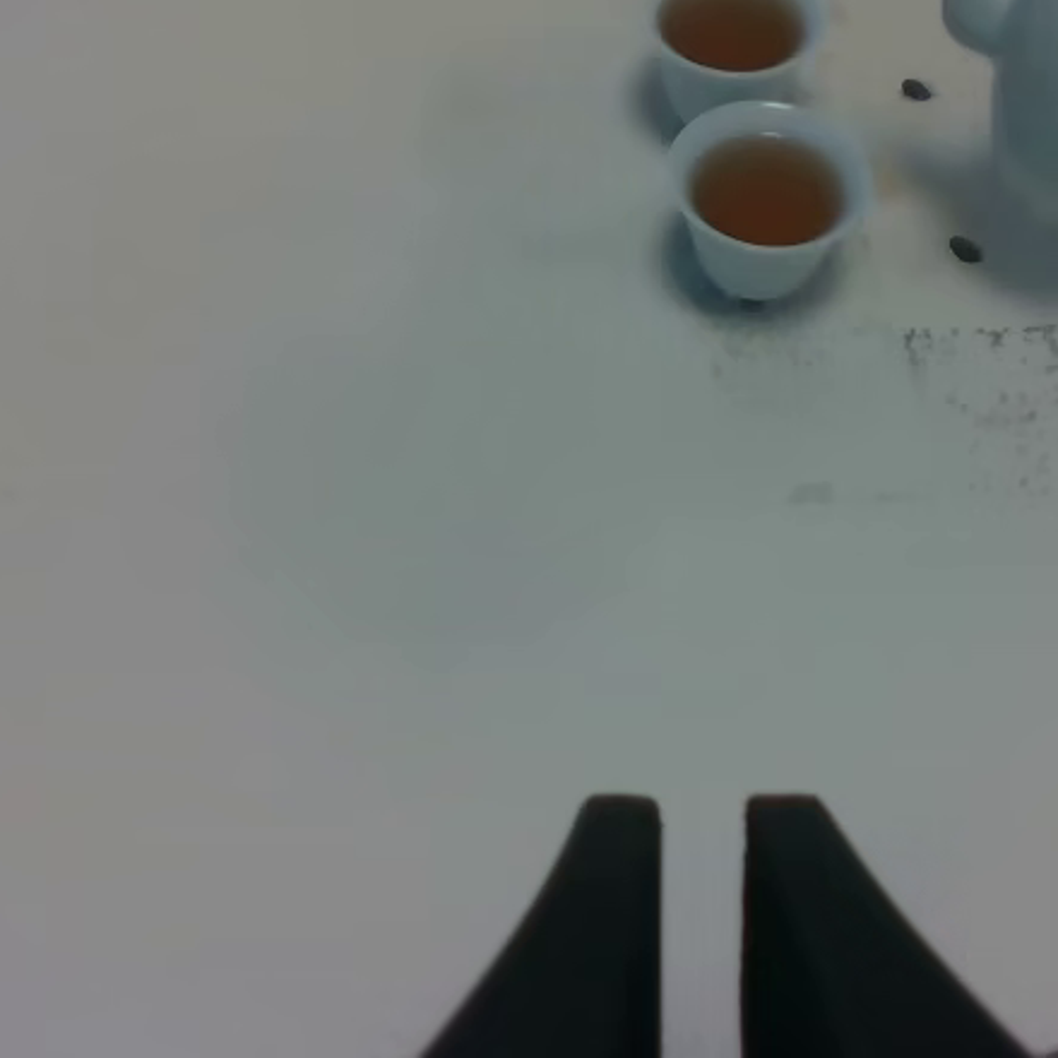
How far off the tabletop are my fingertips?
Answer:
0.208 m
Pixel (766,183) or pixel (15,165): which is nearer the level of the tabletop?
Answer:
pixel (15,165)
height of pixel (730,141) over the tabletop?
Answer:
0.030 m
